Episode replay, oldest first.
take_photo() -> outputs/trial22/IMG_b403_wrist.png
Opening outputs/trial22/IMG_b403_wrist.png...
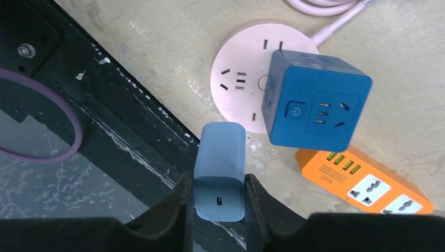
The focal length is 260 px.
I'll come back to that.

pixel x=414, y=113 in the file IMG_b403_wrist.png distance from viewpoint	0.27 m
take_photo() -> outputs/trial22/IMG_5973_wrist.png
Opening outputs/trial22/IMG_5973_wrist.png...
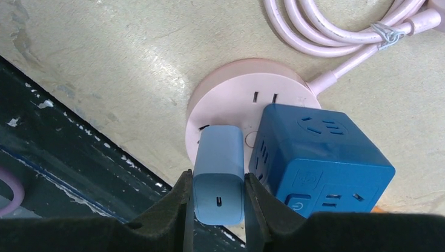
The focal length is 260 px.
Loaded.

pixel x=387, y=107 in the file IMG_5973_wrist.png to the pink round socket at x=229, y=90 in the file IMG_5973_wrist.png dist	0.14 m
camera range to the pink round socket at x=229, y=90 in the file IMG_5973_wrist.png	0.17 m
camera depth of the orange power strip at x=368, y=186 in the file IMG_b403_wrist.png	0.28 m
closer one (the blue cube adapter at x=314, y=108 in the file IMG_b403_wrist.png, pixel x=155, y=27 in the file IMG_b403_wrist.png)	the blue cube adapter at x=314, y=108 in the file IMG_b403_wrist.png
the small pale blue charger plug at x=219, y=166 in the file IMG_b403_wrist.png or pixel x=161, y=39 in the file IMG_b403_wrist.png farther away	pixel x=161, y=39 in the file IMG_b403_wrist.png
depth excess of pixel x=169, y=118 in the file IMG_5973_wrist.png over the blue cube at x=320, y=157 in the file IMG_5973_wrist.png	0.08 m
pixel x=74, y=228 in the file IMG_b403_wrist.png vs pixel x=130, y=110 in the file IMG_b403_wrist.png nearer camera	pixel x=74, y=228 in the file IMG_b403_wrist.png
